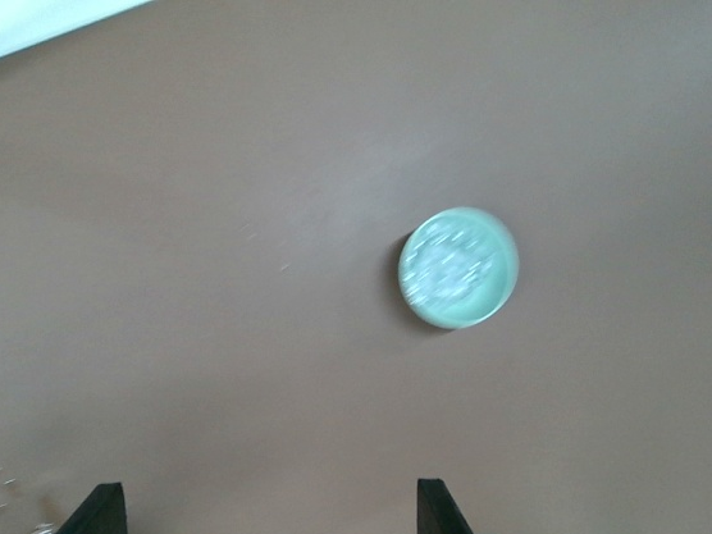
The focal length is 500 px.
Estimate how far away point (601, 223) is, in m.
0.635
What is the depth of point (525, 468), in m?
0.643
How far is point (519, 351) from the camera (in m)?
0.634
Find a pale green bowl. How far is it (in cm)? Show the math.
Location: (460, 256)
Edges: (414, 312), (502, 224)
Size in the image = √((502 - 414)² + (312 - 224)²) = 124 px
Real size ≈ 14.4 cm
Distance = focal length · real size / size in the image = 500 · 14.4 / 124 = 58.1 cm
